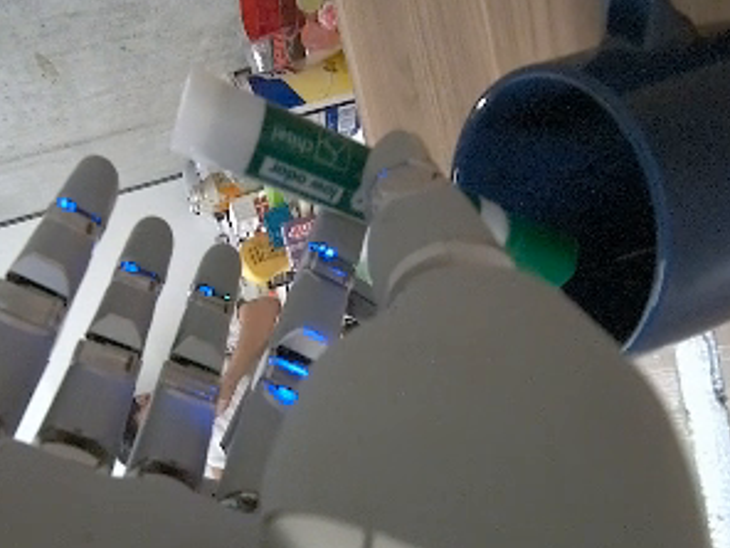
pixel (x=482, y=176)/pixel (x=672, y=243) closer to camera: Pixel (x=672, y=243).
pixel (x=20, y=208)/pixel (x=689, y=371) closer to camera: Pixel (x=689, y=371).
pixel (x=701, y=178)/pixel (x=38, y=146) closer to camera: Pixel (x=701, y=178).
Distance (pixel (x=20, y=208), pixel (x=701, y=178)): 204.3 centimeters.
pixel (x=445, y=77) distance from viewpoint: 36.6 centimeters.
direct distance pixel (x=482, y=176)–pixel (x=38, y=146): 128.2 centimeters.
